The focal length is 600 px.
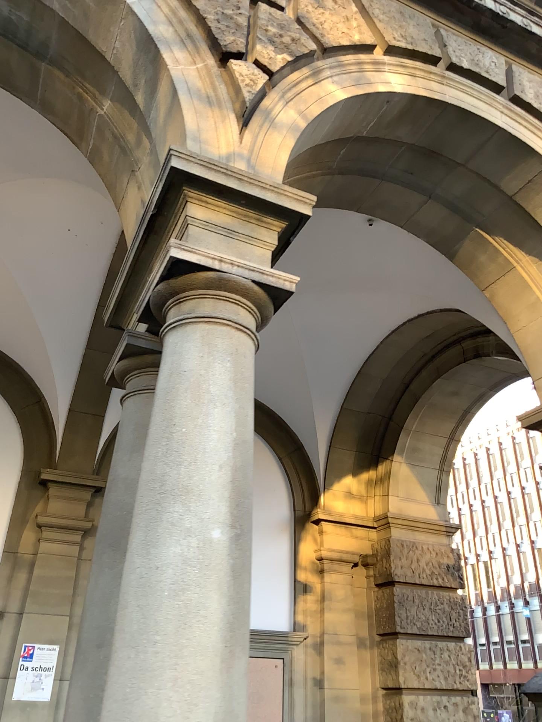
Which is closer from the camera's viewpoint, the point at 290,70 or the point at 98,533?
the point at 98,533

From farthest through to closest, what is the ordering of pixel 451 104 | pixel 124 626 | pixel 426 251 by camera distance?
pixel 426 251
pixel 451 104
pixel 124 626

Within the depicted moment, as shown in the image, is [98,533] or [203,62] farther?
[203,62]

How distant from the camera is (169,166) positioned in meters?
2.34

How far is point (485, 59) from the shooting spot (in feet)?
12.2

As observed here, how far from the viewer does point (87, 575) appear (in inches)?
93.7

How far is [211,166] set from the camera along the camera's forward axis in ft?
7.70

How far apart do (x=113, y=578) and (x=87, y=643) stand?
9.2 inches

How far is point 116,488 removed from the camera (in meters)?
2.52

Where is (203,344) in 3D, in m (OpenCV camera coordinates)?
(-0.23, -0.03, 2.09)

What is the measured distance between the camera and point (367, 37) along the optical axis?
339 centimetres

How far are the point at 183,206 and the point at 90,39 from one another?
4.42ft

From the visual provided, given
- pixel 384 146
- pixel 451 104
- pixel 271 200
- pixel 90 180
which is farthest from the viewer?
pixel 90 180

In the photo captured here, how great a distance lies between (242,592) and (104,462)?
112cm

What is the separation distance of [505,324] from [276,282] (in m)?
2.92

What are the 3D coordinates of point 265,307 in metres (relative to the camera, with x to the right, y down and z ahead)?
(-0.02, -0.18, 2.32)

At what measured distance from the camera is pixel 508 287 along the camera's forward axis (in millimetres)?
4422

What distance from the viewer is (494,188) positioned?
403 centimetres

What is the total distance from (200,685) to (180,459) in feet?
2.06

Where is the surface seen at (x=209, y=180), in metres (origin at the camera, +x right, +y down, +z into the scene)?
(-0.24, -0.67, 2.32)

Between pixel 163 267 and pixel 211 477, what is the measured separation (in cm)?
81

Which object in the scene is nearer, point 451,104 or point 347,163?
point 451,104

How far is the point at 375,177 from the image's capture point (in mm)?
4094
